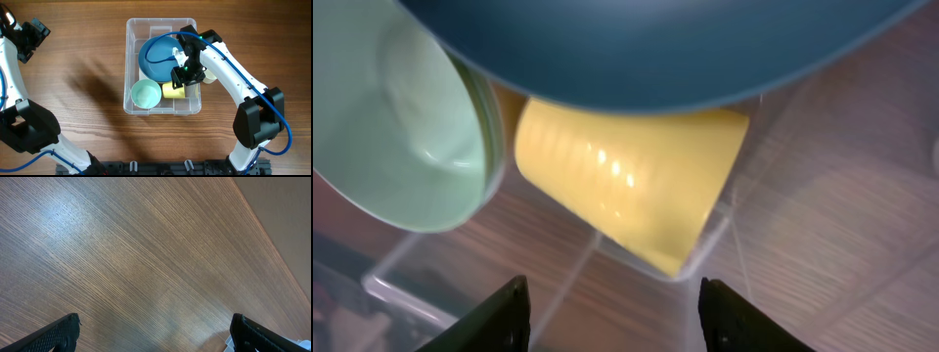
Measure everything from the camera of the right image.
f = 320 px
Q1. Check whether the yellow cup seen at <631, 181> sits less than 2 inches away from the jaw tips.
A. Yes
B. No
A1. A

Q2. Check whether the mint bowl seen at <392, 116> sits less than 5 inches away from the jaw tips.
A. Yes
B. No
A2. B

